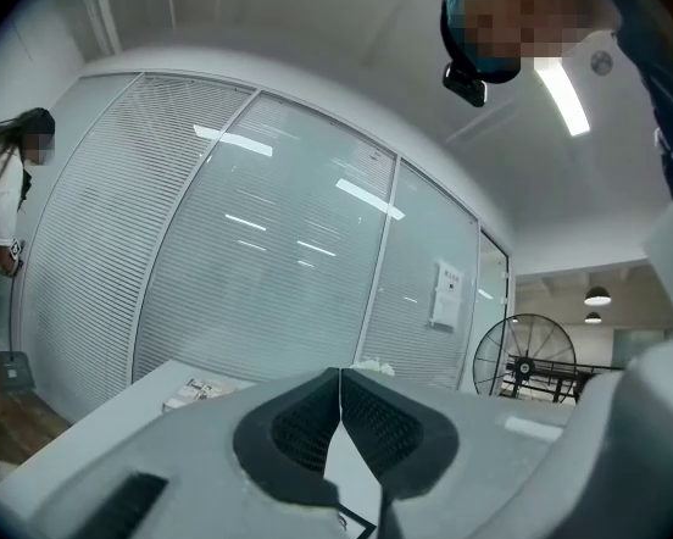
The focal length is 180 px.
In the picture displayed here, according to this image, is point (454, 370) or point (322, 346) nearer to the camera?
point (322, 346)

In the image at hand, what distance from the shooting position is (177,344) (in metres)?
0.629

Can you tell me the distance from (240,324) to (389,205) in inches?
42.87

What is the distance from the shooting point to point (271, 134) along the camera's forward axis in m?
0.911

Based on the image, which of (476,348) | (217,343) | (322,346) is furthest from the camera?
(476,348)

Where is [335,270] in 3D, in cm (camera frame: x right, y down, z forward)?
(-0.3, 0.3, 94.6)

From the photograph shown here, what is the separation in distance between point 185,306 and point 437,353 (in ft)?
5.055

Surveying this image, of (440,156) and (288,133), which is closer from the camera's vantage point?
(288,133)

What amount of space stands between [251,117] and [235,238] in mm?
773

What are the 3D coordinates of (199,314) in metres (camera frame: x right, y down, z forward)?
(-0.604, 0.189, 0.688)

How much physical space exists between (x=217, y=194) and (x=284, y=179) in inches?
13.58

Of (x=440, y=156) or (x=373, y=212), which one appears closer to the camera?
(x=373, y=212)

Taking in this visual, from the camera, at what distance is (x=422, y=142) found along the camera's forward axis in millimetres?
1437

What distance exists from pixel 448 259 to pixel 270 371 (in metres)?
1.419

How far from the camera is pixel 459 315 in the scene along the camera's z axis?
1.293 meters

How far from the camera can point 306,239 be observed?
91.0 centimetres

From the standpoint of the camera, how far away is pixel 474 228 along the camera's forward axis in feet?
5.099

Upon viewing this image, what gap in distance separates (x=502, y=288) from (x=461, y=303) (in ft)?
3.752

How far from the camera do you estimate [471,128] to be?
1.522 m

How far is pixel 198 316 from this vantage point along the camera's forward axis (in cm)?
68.5

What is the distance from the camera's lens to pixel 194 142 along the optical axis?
742 mm

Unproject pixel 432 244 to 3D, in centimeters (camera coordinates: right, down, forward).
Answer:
(69.8, -18.9, 125.3)

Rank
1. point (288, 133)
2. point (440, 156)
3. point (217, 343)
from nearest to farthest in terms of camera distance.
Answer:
point (217, 343), point (288, 133), point (440, 156)
